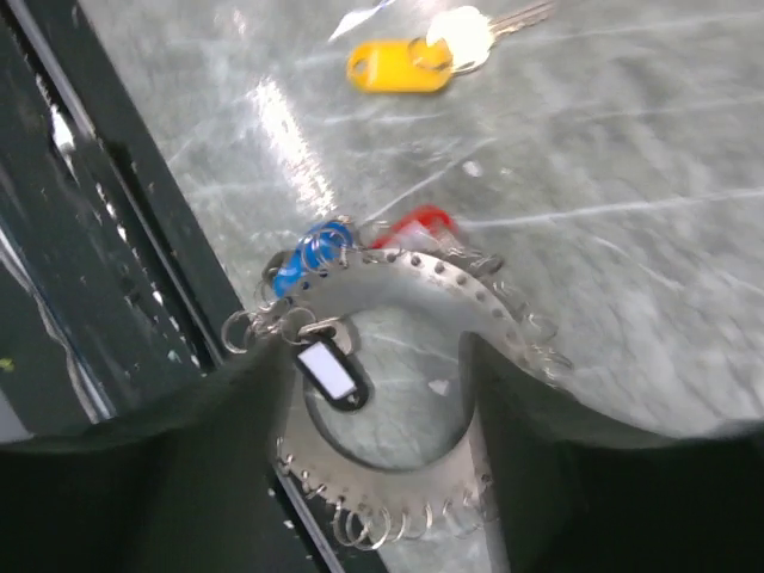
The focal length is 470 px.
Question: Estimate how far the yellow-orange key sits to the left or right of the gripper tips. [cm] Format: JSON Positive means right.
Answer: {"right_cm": 1.0}

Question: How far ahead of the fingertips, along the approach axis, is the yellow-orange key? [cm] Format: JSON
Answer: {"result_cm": 12.7}

